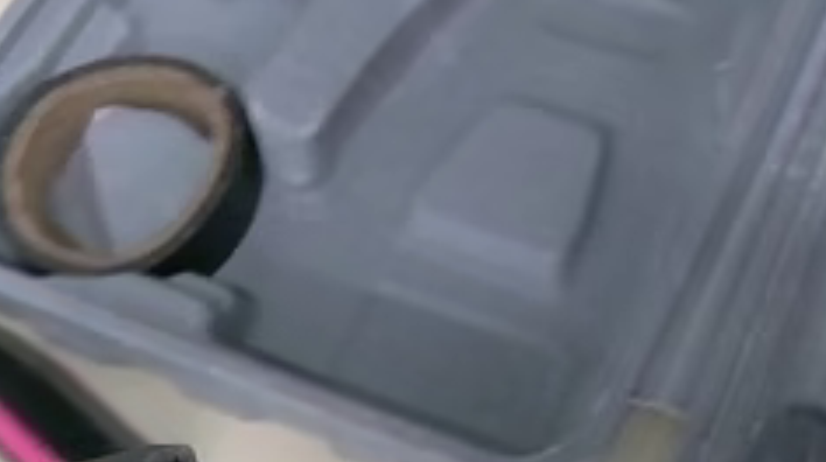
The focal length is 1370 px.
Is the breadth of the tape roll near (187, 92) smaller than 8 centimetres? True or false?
True
